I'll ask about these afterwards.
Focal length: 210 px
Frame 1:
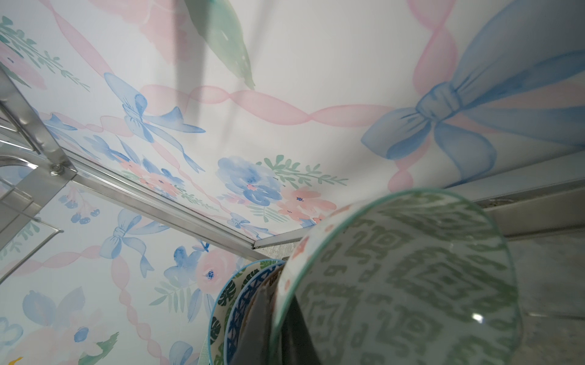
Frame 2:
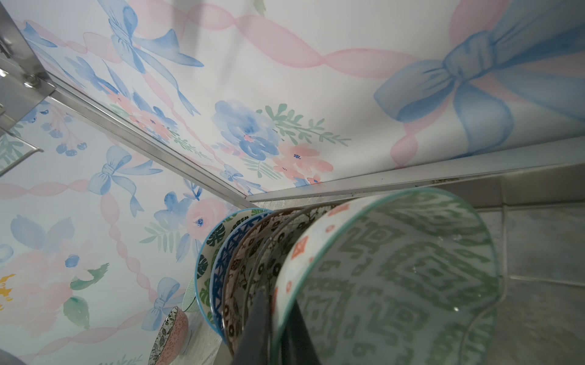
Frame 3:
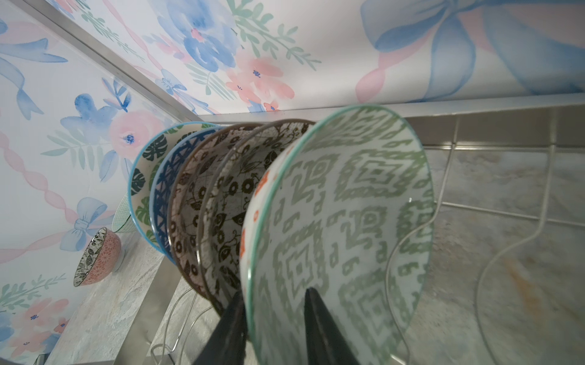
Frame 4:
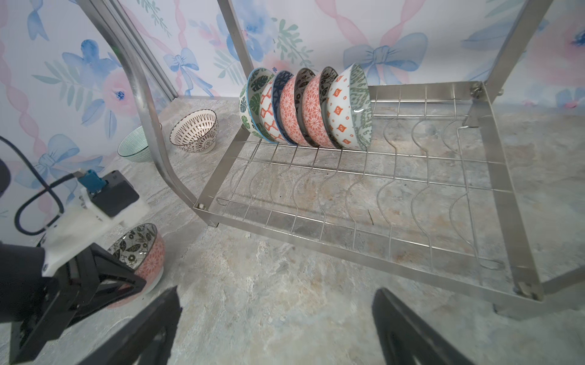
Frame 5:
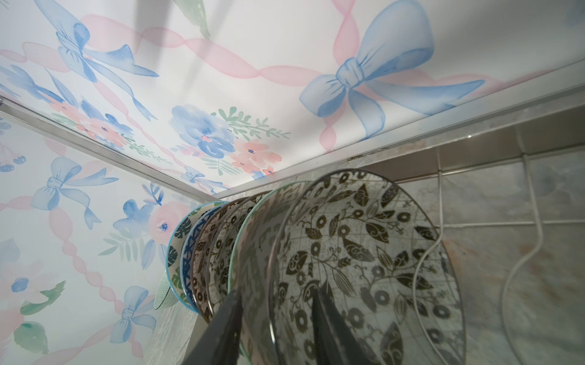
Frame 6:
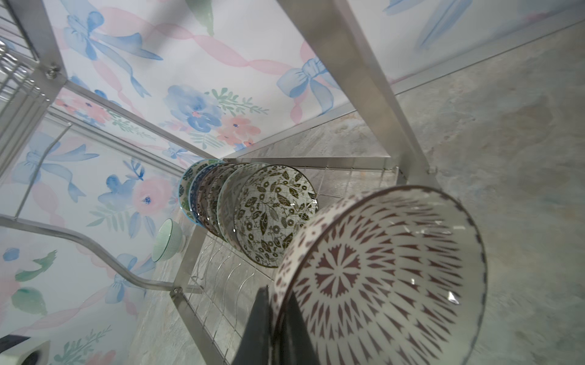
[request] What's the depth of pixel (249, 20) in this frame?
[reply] 29.5 cm
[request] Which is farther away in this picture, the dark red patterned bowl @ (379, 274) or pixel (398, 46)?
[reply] Pixel (398, 46)
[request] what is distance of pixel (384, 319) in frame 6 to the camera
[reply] 12.2 cm
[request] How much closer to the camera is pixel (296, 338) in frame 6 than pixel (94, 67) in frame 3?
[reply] 46.3 cm
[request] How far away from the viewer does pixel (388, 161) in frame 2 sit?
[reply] 26.4 cm
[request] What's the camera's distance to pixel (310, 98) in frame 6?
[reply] 39.4 cm
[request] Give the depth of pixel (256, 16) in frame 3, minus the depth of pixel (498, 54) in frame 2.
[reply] 9.0 cm
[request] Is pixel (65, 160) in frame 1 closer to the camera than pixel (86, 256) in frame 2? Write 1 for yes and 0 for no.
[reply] 1
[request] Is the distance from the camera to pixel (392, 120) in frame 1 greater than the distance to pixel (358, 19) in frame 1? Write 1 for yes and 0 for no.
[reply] 1
